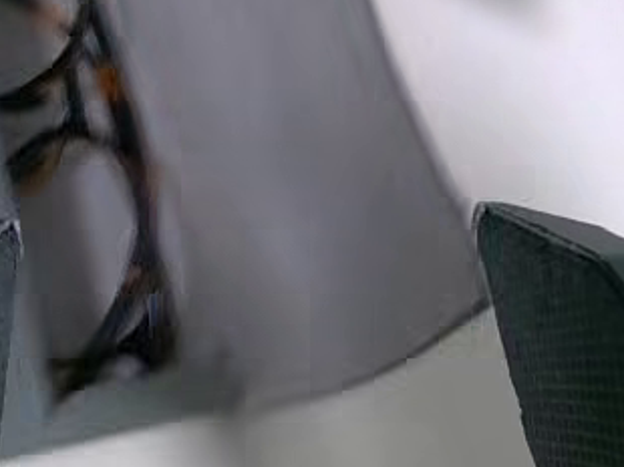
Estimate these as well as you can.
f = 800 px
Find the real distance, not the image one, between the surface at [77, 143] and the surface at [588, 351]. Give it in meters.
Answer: About 0.147 m apart.
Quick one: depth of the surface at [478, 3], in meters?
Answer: About 0.254 m.
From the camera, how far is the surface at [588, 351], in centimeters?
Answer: About 8.2 cm.
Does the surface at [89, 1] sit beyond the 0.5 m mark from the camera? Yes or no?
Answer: no
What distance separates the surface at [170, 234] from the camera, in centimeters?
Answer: Somewhere near 19.3 cm.
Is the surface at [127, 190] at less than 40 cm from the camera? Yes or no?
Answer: yes
